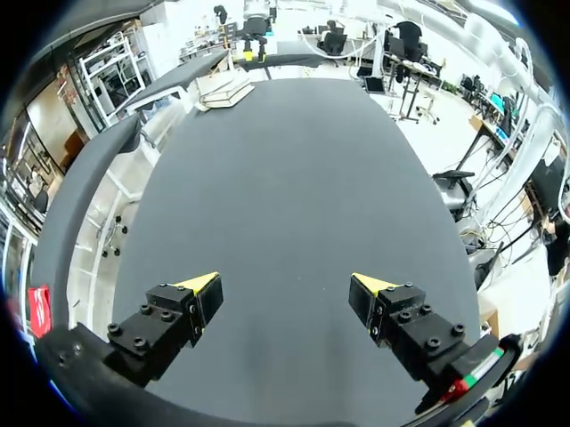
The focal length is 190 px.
1. Is it the bag at column 224, row 90 or the spot at column 186, row 100 that's closer to the camera?
bag at column 224, row 90
2. What distance is the spot at column 378, row 226 from the camera at (centimeters)? Leave out the unit.
29.0
3. Find the distance between the spot at column 338, row 277 and the camera. [centimeters] Leave out the unit.
25.2
4. What is the depth value of the spot at column 316, row 107 (centimeters)? Leave out the unit.
51.5
5. How far into the scene is the spot at column 344, row 71, counting from the camera (centimeters)? Leave out the unit.
308.7
6. Would you say the spot at column 257, row 180 sits under 20 centimeters away from the camera? Yes or no?
No.
7. The spot at column 333, row 137 is how far from the camera (centimeters)? Leave out the unit.
42.4
